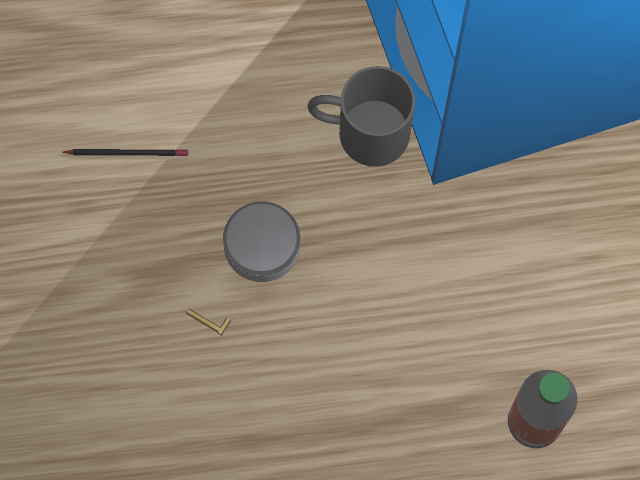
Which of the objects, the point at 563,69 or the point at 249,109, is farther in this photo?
the point at 249,109

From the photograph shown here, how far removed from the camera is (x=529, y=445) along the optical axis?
84.50 inches

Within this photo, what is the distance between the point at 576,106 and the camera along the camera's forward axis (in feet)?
7.009

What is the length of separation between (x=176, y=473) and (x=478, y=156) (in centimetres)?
47.7

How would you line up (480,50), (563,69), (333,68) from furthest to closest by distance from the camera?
(333,68) > (563,69) > (480,50)

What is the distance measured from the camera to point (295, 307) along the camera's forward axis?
7.213 ft

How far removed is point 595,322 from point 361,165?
1.031 ft

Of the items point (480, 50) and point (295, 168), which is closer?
point (480, 50)

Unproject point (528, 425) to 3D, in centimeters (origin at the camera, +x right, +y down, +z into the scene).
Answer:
(21.6, 19.2, 206.5)

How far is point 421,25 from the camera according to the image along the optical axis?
6.866ft

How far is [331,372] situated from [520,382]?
0.206 metres

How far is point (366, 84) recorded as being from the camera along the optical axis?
86.94 inches

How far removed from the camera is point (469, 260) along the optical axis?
7.268ft

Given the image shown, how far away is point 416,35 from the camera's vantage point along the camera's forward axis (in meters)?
2.090

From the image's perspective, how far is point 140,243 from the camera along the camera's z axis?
7.277 feet

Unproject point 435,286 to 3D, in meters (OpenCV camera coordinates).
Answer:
(0.128, 0.051, 2.206)

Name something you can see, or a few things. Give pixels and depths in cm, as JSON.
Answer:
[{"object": "bottle", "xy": [542, 408], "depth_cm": 202.1}, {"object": "hex key", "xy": [209, 323], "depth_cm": 218.6}]

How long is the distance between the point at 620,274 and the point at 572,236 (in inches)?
2.67
